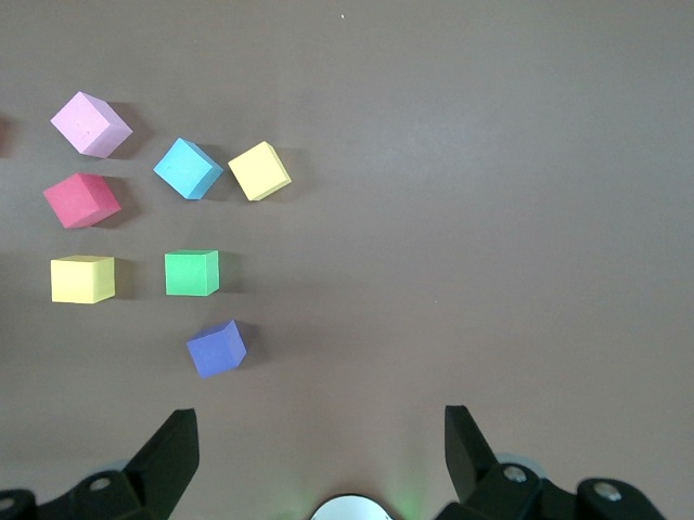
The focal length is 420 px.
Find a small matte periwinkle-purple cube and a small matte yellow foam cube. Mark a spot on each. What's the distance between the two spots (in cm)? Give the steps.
Small matte periwinkle-purple cube: at (218, 349), depth ~ 62.0 cm
Small matte yellow foam cube: at (258, 170), depth ~ 58.1 cm
Gap across the image ~ 26.5 cm
Depth gap = 62.0 - 58.1 = 3.9 cm
Total distance = sqrt(gap across the image**2 + depth gap**2) = sqrt(26.5**2 + 3.9**2) = 26.8 cm
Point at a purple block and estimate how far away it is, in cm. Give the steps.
Position in the image: (88, 121)
Edge pixels: (72, 145), (110, 107)
Span in pixels = sqrt((110 - 72)**2 + (145 - 107)**2) = 54 px
Physical span ~ 7.6 cm
Distance = focal length * physical span / span in pixels = 420 * 7.6 / 54 = 59.1 cm
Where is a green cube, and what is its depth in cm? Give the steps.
Position in the image: (191, 271)
Edge pixels: (165, 273), (218, 273)
Span in pixels = 218 - 165 = 53 px
Physical span ~ 7.5 cm
Distance = focal length * physical span / span in pixels = 420 * 7.5 / 53 = 59.4 cm
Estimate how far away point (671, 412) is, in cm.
69.5
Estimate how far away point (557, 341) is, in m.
0.679
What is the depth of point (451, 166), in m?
0.640
